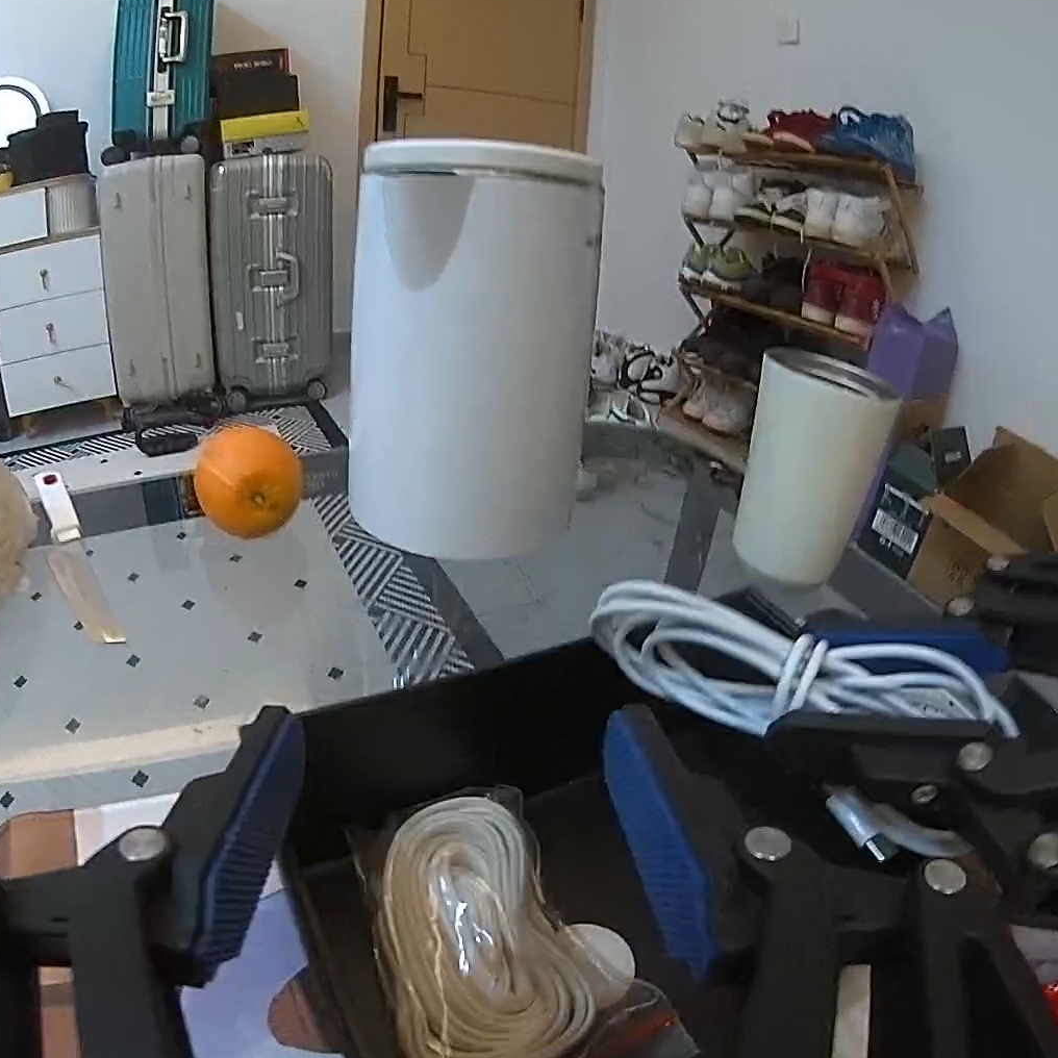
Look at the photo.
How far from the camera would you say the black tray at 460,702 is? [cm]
17.3 cm
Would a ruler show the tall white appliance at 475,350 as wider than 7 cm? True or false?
True
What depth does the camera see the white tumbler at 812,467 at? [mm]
300 mm
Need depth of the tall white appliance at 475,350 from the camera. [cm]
30.6 cm
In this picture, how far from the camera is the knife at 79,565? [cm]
32.9 cm
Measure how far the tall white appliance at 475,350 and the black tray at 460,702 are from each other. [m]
0.194 m
